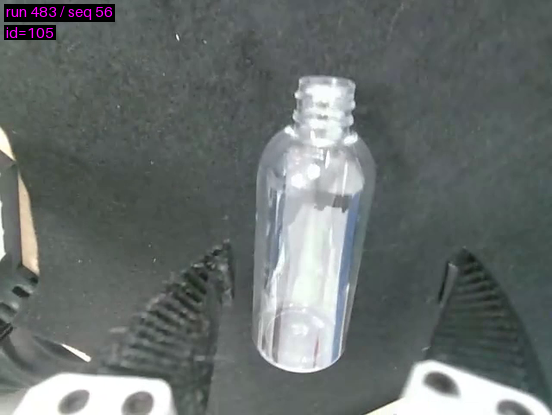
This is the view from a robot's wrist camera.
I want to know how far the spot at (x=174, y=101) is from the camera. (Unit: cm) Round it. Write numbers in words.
fifteen centimetres
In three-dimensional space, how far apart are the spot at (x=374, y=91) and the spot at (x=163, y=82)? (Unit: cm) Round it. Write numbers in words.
eight centimetres
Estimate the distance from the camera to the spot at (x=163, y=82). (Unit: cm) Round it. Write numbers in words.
fifteen centimetres
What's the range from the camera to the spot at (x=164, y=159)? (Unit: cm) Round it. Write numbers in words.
sixteen centimetres
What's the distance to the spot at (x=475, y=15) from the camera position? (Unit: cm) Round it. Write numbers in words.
thirteen centimetres
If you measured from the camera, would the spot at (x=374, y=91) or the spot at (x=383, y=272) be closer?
the spot at (x=374, y=91)
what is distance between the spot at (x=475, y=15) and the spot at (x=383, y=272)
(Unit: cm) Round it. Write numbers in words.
ten centimetres
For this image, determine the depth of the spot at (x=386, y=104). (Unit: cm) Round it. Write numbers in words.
fourteen centimetres
